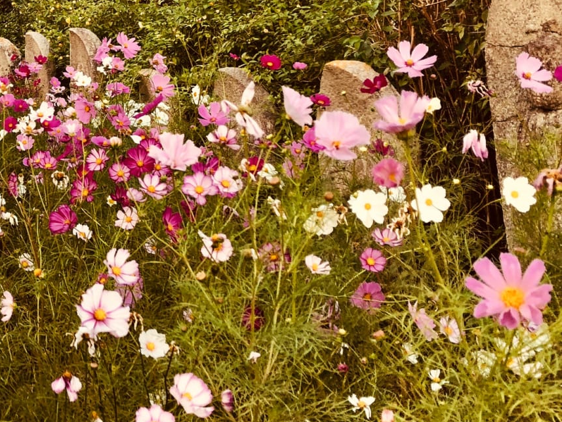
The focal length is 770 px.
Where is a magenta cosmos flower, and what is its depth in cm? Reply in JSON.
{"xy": [510, 290], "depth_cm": 68.9}
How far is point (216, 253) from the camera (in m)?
0.939
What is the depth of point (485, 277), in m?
0.687
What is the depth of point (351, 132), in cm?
83.4
